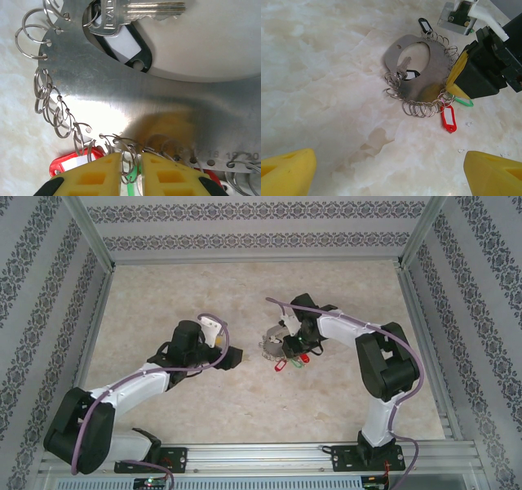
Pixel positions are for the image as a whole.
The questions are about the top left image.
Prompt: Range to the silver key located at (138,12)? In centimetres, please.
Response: 8.5

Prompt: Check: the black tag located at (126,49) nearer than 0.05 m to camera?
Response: Nope

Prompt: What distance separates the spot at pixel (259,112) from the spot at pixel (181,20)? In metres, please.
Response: 0.063

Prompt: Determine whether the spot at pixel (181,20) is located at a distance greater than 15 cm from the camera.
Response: Nope

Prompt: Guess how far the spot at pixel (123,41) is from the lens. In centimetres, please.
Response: 9.3

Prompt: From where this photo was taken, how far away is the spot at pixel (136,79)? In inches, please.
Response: 3.7

